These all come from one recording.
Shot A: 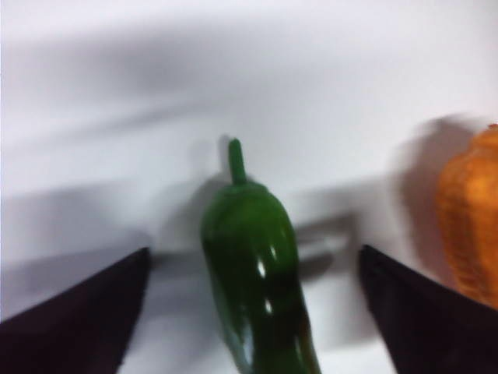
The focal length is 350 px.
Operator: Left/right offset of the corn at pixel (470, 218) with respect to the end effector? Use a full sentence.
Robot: The left-right offset of the corn at pixel (470, 218) with respect to the end effector is 0.07 metres right.
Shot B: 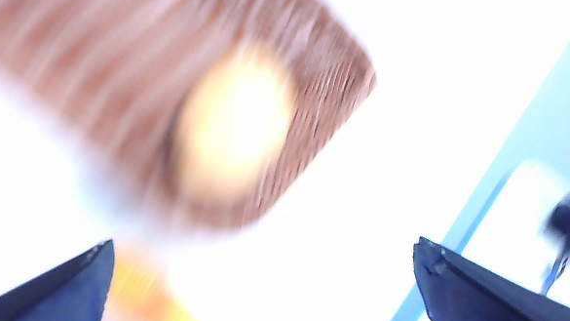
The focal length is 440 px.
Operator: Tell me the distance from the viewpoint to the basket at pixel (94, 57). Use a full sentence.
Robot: In this image, the depth of the basket at pixel (94, 57) is roughly 0.31 metres.
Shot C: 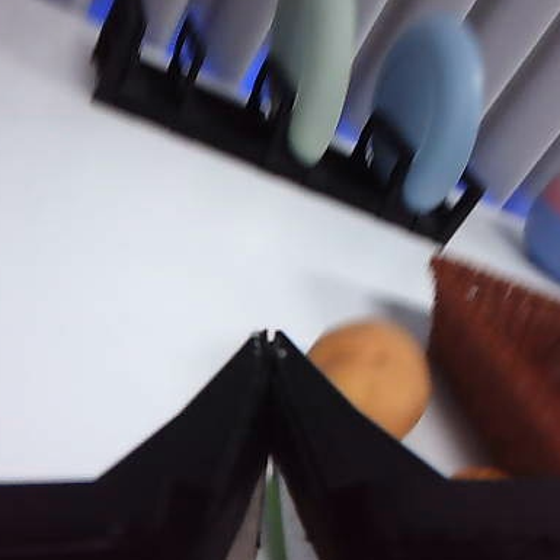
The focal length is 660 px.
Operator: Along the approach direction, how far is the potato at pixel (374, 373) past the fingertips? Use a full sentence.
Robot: The remaining forward travel before the fingers are even with the potato at pixel (374, 373) is 0.16 metres.
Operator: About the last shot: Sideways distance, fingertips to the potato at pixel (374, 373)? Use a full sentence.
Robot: The left-right offset of the potato at pixel (374, 373) with respect to the end effector is 0.05 metres right.
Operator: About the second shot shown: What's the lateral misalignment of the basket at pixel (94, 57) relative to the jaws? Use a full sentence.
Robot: The side offset from the fingertips to the basket at pixel (94, 57) works out to 0.12 metres left.
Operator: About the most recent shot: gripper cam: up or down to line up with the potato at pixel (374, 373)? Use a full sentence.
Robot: To line up on the potato at pixel (374, 373), the camera view shows the gripper should go down.
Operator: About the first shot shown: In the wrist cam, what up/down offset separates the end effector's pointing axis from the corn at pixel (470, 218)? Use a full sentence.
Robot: In the wrist camera image, the vertical offset of the corn at pixel (470, 218) from the gripper's pointing line is 0.02 metres up.
